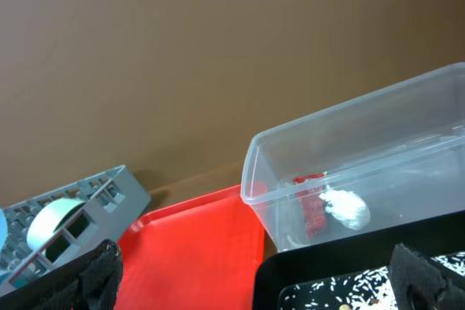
### Is the red tray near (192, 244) on the left or right of the gripper as seen in the photo?
left

### How much does the wrist need to advance for the fingertips to be even with the red tray? Measure in mm. No need to be exact. Write numbers in words.
two hundred sixty-four millimetres

